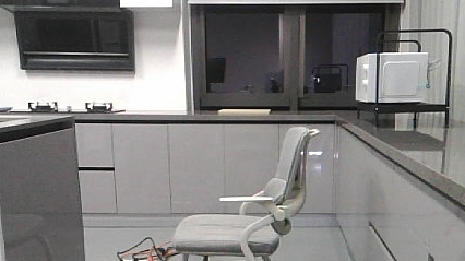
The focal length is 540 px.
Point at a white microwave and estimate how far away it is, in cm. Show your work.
Position in the image: (398, 70)
Edges: (391, 52), (391, 102)
Apparent size = 102 - 52 = 50 px
Physical size: about 24.0 cm
Depth = focal length * physical size / apparent size = 540 * 24.0 / 50 = 259.2 cm
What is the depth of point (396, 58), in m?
2.698
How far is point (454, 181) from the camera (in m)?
1.190
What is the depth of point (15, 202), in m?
1.585
